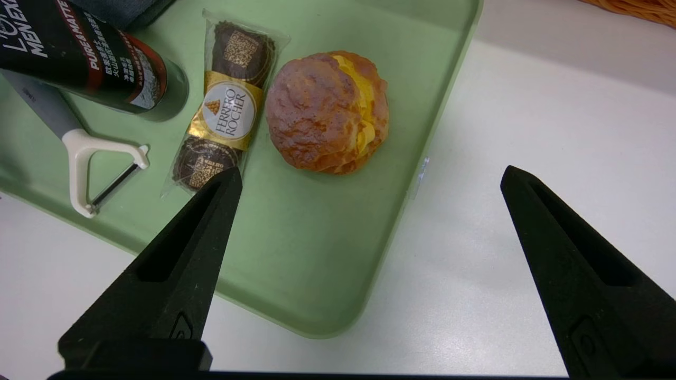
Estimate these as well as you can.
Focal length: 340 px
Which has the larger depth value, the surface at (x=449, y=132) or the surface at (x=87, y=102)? the surface at (x=87, y=102)
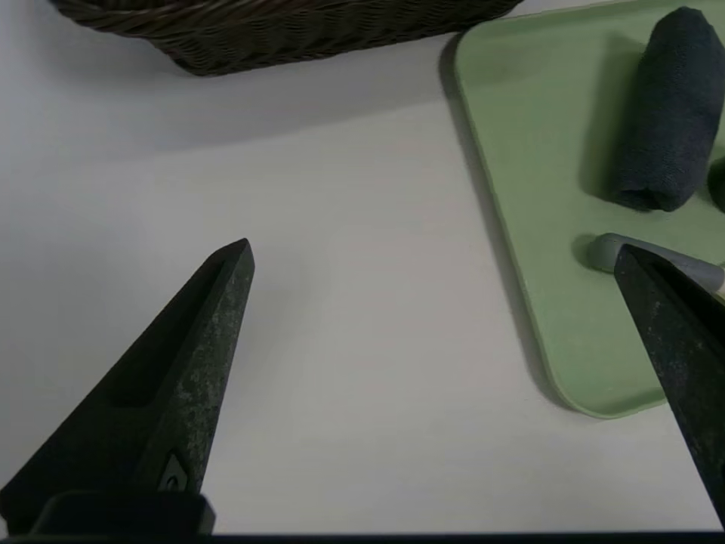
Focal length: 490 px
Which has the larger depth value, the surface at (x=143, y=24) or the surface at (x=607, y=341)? the surface at (x=607, y=341)
